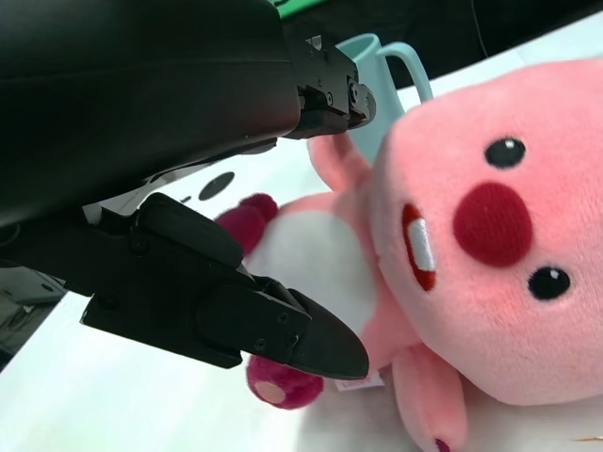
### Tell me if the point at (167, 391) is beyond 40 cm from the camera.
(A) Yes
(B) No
B

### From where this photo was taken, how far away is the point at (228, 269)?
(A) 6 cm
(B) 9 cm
B

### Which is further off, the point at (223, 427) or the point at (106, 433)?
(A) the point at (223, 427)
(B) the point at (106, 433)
B

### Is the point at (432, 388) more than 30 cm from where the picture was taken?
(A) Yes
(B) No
B

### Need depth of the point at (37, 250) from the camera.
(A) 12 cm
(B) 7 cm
B

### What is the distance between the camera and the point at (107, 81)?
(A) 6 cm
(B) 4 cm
A

